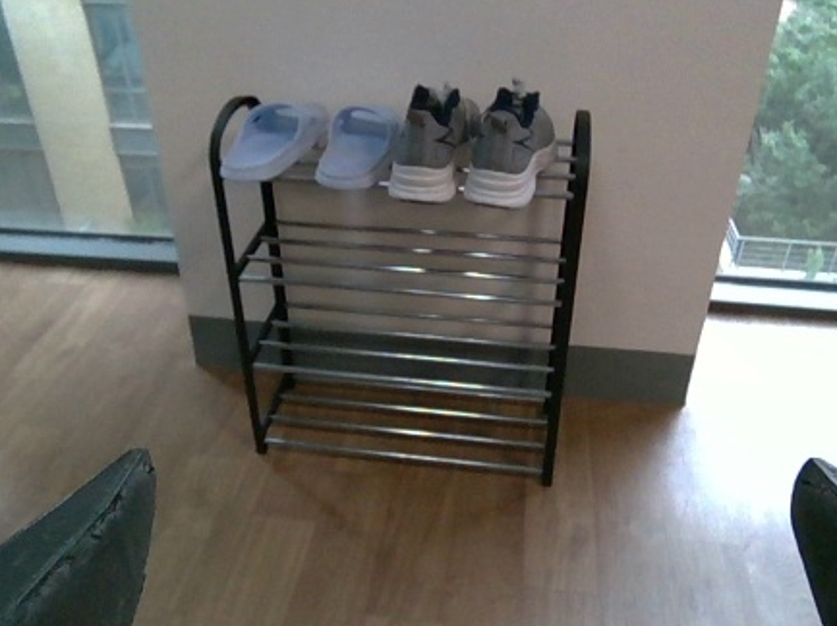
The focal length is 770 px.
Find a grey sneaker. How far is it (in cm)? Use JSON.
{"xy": [443, 120], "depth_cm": 99.3}
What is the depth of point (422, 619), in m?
1.022
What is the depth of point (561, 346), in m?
1.177
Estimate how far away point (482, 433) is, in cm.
132.2
